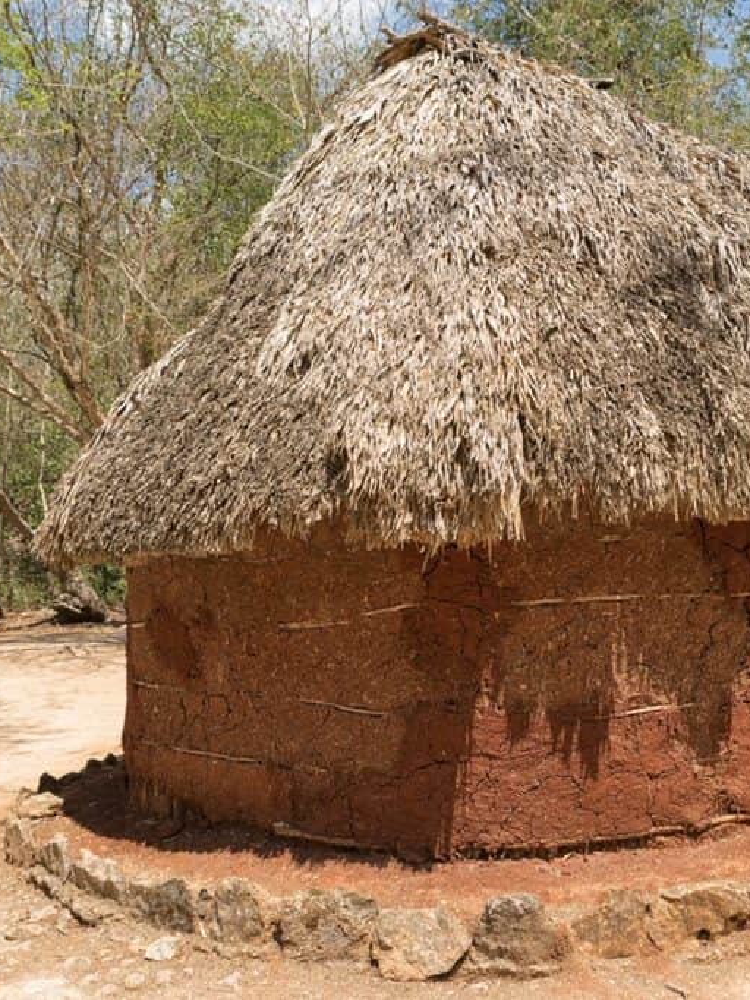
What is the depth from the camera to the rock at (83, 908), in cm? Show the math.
Edges: (58, 889), (116, 919)
Actual size across the line of sight ≈ 29.3 cm
Apparent size = √((116 − 58)² + (919 − 889)²) = 65 px
Focal length ≈ 1090 px
Depth = focal length × actual size / apparent size = 1090 × 29.3 / 65 = 491.3 cm
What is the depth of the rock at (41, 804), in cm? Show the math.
Edges: (13, 807), (63, 804)
Actual size across the line of sight ≈ 27.2 cm
Apparent size = √((63 − 13)² + (807 − 804)²) = 50 px
Depth = focal length × actual size / apparent size = 1090 × 27.2 / 50 = 593.0 cm
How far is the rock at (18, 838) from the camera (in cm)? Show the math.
Edges: (15, 815), (20, 867)
Actual size across the line of sight ≈ 27.0 cm
Apparent size = √((20 − 15)² + (867 − 815)²) = 52 px
Depth = focal length × actual size / apparent size = 1090 × 27.0 / 52 = 566.0 cm
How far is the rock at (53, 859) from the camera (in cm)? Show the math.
Edges: (59, 833), (57, 878)
Actual size across the line of sight ≈ 21.9 cm
Apparent size = √((59 − 57)² + (878 − 833)²) = 45 px
Depth = focal length × actual size / apparent size = 1090 × 21.9 / 45 = 530.5 cm
